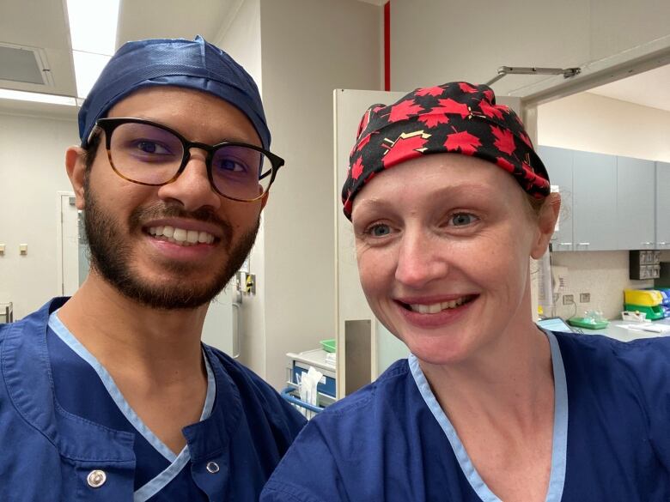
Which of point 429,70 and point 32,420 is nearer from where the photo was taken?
point 32,420

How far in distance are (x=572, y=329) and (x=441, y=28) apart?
2256 millimetres

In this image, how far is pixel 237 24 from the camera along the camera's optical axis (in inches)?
126

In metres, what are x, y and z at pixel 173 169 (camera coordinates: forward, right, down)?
(0.89, -0.33, -0.17)

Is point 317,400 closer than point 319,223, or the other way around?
point 317,400

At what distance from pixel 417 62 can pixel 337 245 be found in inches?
62.9

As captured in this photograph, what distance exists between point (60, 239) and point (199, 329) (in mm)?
5595

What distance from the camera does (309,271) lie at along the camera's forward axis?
2.95 meters

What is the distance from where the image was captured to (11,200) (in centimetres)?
539

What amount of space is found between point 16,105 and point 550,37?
565 cm

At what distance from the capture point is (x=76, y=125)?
18.5ft

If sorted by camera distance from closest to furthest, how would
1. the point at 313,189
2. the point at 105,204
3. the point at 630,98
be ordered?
1. the point at 105,204
2. the point at 313,189
3. the point at 630,98

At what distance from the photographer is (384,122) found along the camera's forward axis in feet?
2.52

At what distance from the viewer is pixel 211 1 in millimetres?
3096

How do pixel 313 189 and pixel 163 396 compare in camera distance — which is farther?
pixel 313 189

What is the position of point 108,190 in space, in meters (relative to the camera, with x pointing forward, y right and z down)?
(0.90, -0.47, -0.12)

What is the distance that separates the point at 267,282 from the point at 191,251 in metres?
1.89

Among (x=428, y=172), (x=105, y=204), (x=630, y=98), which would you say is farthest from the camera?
(x=630, y=98)

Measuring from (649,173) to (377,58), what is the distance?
2.90 metres

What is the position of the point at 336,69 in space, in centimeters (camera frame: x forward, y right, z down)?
(304, 1, -128)

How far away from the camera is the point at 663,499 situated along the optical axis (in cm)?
71

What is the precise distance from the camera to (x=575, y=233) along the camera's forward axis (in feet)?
12.1

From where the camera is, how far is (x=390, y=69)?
318 cm
